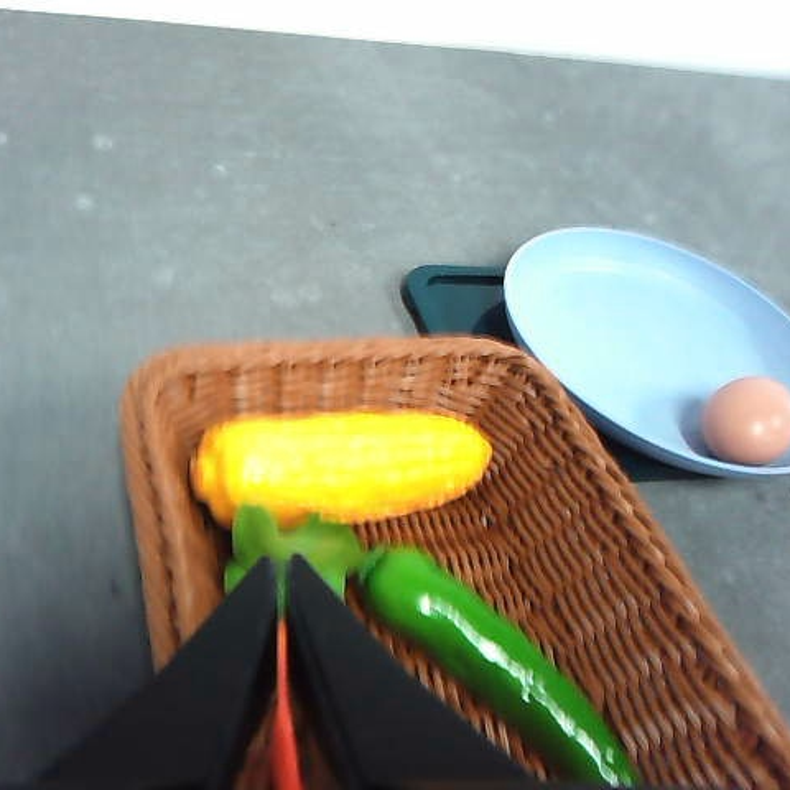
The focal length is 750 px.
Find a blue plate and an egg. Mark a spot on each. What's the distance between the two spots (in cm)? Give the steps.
Blue plate: at (637, 321), depth ≈ 49.2 cm
Egg: at (751, 415), depth ≈ 39.6 cm
Difference across the image ≈ 6.1 cm
Depth difference = 49.2 - 39.6 = 9.6 cm
Total distance = sqrt(difference across the image^2 + depth difference^2) = sqrt(6.1^2 + 9.6^2) = 11.4 cm
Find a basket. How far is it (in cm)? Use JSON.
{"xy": [557, 539], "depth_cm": 32.2}
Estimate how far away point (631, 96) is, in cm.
77.1
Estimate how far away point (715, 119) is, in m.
0.771
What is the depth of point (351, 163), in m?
0.576
